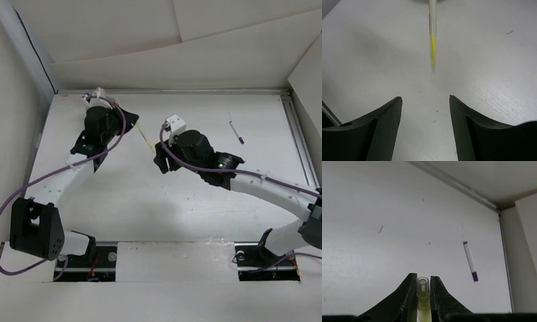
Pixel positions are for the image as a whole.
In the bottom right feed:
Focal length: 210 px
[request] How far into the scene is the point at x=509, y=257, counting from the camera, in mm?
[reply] 826mm
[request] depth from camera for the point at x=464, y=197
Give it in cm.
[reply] 68.6cm
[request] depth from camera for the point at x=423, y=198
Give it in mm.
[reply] 534mm
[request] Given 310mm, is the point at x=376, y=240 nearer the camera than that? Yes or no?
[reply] no
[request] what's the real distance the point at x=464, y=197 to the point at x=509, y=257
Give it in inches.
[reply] 12.8in
